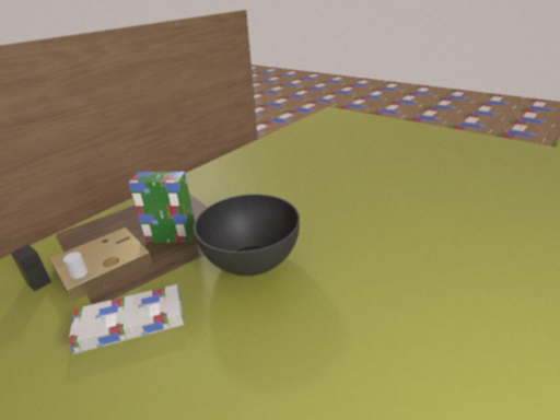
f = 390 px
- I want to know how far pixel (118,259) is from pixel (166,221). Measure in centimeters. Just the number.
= 9.4
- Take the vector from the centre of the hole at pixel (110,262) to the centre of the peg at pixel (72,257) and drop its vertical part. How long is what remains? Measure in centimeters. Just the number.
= 4.5
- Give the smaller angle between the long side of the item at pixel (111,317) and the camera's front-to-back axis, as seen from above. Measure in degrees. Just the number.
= 75
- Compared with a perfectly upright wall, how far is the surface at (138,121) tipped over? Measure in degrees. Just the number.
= 0
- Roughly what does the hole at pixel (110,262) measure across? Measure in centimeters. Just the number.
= 2.4
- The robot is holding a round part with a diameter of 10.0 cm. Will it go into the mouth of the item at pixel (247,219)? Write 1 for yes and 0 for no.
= 1
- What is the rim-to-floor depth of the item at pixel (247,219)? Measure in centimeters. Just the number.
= 7.3
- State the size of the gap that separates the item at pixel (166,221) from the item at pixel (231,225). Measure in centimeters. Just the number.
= 4.3
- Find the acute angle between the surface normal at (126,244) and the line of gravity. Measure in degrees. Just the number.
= 3
